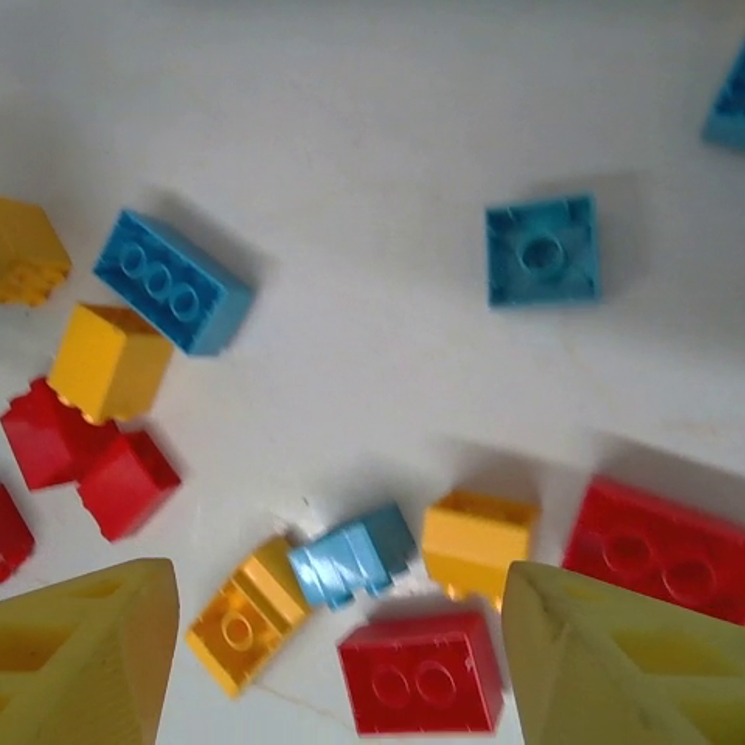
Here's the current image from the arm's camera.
Say someone nudges the yellow lego at (239, 613) straight away from the middle of the picture. Would it slide left or right?
left
Suppose the frame gets spun around a half turn. Would the red lego at (424, 669) then be to the left or right of the yellow lego at (239, 613)?
left
